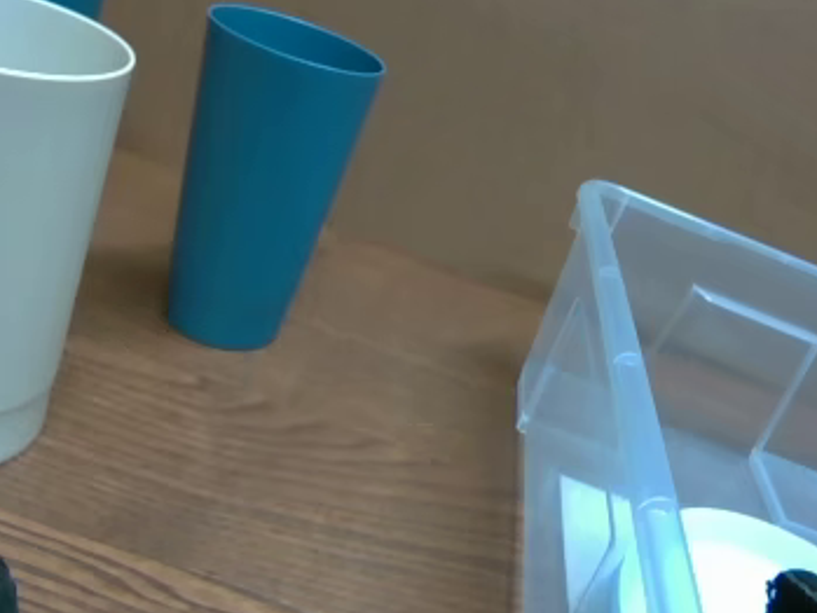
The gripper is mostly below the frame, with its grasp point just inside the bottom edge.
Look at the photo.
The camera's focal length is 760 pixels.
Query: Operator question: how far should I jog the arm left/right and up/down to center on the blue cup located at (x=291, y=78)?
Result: 4.7 centimeters left and 2.3 centimeters up in the gripper frame.
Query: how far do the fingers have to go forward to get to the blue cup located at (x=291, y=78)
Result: About 28.0 centimeters, forward only.
